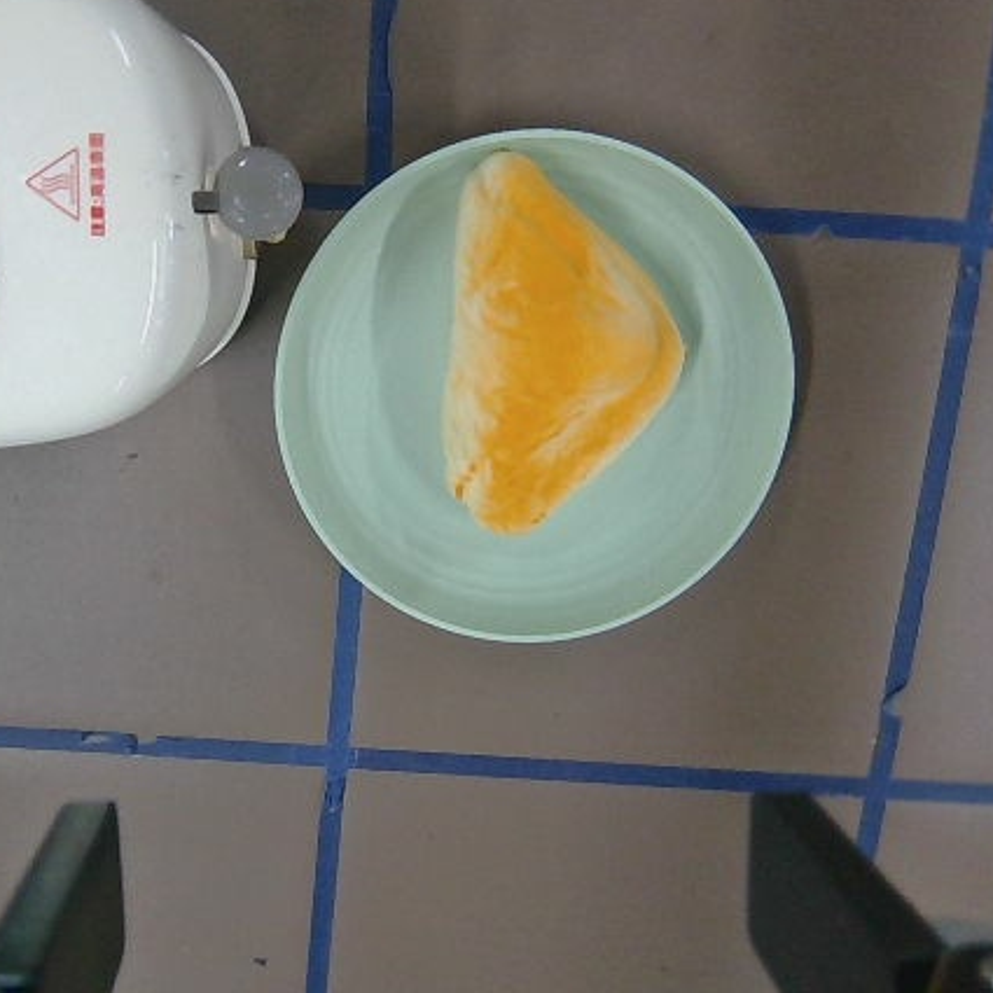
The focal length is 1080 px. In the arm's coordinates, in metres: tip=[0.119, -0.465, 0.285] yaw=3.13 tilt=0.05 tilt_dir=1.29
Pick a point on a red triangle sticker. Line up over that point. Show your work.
Red triangle sticker: pixel (54, 181)
Going straight down, the gripper lands at: (389, 475)
Error right in the image ≈ -0.085 m
Error up in the image ≈ 0.105 m
Image right, in the arm's axes = (cos(yaw), sin(yaw)) = (cos(3.13), sin(3.13)) = (-1.000, 0.012)
Image up, in the arm's axes = (-sin(yaw), cos(yaw)) = (-0.012, -1.000)
Move = error right × image right + error up × image up = -0.085 × (-1.000, 0.012) + 0.105 × (-0.012, -1.000) = (0.084, -0.106) m
Goal = tip + move = (0.119, -0.465) + (0.084, -0.106) = (0.203, -0.571) m
Distance to move = √(0.084² + (-0.106)²) = 0.135 m
Lined up before the move (within 0.02 m)? 0.135 ≥ 0.02, so no
